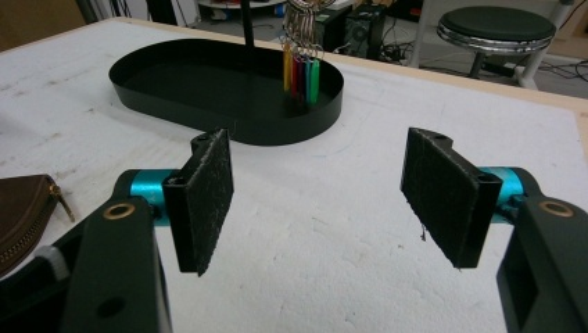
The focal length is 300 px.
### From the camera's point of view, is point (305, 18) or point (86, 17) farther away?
Point (86, 17).

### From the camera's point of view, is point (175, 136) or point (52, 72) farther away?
Point (52, 72).

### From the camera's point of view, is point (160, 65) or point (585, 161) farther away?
Point (160, 65).

